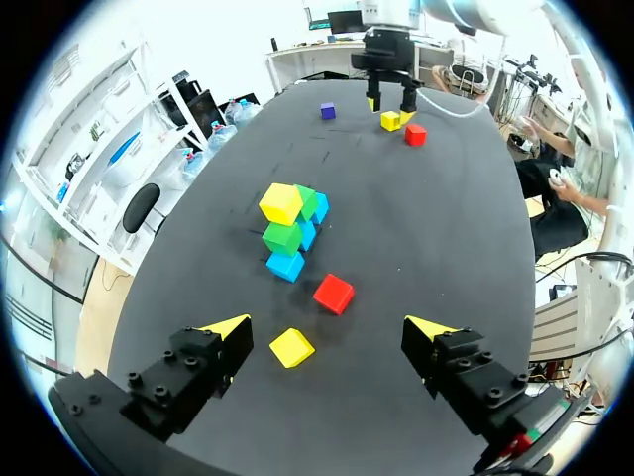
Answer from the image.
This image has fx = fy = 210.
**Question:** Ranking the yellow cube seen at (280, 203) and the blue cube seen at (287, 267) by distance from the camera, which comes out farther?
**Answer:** The blue cube

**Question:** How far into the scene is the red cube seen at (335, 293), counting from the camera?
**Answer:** 206 mm

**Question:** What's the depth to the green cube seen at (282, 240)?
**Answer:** 210 mm

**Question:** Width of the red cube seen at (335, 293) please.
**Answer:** 33 mm

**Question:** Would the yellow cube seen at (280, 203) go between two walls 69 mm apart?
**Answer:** Yes

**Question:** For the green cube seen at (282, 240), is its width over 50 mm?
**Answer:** No

